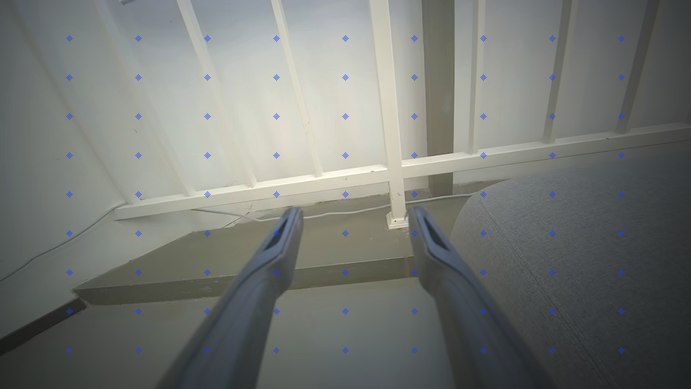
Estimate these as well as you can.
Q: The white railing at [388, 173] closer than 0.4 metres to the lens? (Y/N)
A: N
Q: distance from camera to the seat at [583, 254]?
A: About 0.252 metres.
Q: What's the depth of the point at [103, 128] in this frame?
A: The camera is 0.718 metres from the point at [103, 128].
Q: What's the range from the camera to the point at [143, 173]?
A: 0.820 metres, roughly.
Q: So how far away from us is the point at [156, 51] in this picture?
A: The point at [156, 51] sits about 0.795 metres away.
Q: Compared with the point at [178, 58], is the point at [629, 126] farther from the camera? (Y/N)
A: N
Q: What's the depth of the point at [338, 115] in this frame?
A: Close to 0.884 metres.
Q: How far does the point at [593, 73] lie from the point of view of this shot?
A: Somewhere near 0.795 metres.
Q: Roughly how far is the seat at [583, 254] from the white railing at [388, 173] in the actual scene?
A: Around 0.478 metres.
